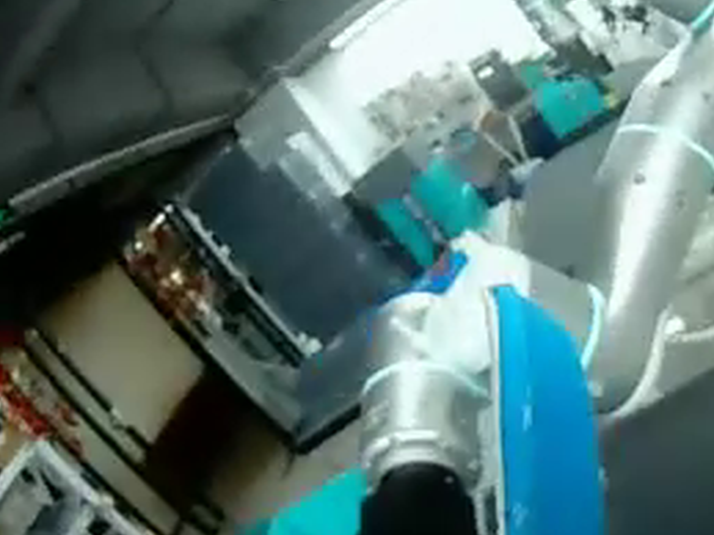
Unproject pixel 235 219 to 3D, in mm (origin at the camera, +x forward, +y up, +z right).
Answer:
(1890, 161, -405)

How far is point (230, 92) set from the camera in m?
5.46

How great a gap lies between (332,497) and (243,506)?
3.41 meters

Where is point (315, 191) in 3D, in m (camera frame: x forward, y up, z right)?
(1.869, 0.241, -0.140)

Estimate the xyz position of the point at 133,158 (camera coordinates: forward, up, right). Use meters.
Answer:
(4.494, 0.903, -1.882)

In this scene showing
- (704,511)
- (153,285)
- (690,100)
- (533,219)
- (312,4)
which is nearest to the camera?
(690,100)

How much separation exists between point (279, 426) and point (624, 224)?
13.564ft

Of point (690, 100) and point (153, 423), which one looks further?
point (153, 423)

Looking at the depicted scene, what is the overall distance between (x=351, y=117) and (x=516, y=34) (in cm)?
178.0

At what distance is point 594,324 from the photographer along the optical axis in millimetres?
395

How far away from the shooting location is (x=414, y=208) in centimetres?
195.3

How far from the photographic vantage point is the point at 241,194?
1847 mm

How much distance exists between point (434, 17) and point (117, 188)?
10.362ft

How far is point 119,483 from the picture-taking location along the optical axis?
3.05 m

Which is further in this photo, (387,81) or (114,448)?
(387,81)

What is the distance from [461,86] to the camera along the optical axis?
5363 millimetres

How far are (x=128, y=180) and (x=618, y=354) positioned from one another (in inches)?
194.56

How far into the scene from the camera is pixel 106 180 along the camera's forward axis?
448.8 centimetres

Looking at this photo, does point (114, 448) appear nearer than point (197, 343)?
Yes

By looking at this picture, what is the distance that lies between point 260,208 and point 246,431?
9.544 feet

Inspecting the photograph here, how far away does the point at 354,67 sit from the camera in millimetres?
5528

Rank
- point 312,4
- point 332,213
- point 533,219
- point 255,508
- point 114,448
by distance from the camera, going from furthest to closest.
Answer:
point 312,4, point 255,508, point 114,448, point 332,213, point 533,219

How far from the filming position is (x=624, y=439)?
0.62 meters
